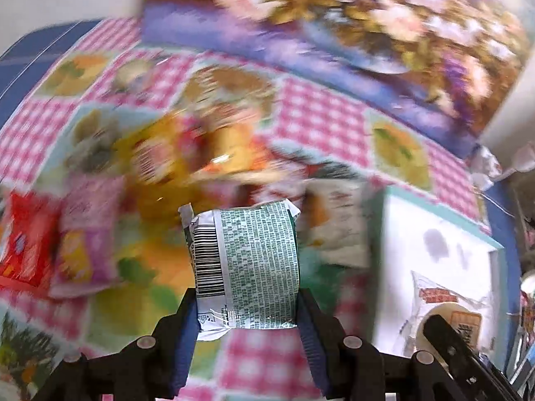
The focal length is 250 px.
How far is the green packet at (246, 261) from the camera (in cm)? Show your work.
Actual size ≈ 5.7 cm
Endpoints: (238, 208), (257, 328)
Size in pixels = √((257 − 238)² + (328 − 208)²) = 121 px
Distance from the camera = focal length × actual size ÷ size in pixels = 250 × 5.7 ÷ 121 = 11.8 cm
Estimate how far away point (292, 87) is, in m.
0.298
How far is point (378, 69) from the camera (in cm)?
27.0
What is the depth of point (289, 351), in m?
0.195
